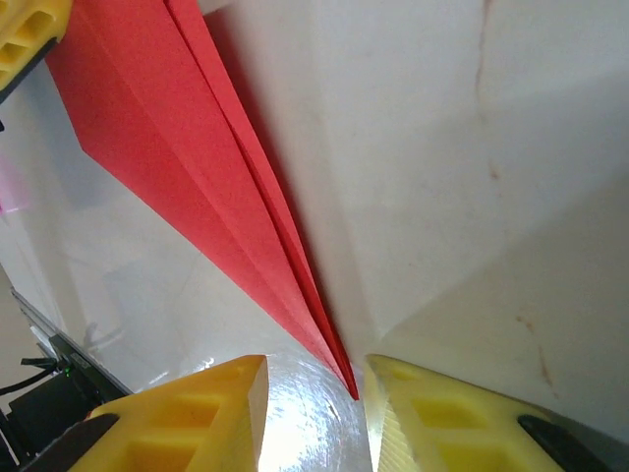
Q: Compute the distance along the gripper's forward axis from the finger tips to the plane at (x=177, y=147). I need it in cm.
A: 3.6
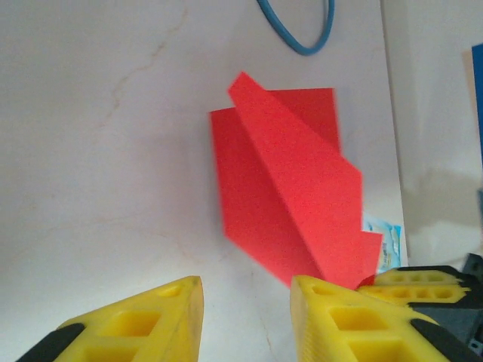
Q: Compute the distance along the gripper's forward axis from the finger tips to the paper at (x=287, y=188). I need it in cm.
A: 10.2
